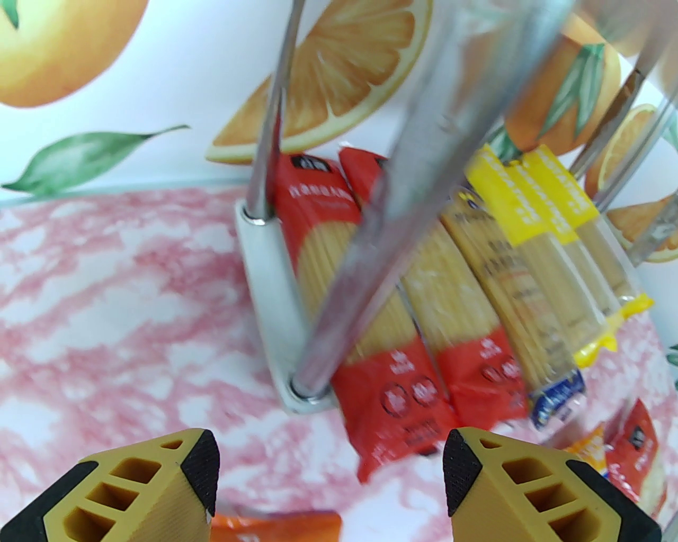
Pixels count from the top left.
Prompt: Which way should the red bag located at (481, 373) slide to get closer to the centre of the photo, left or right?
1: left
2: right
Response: 1: left

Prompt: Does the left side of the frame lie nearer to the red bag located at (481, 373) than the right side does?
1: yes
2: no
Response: 2: no

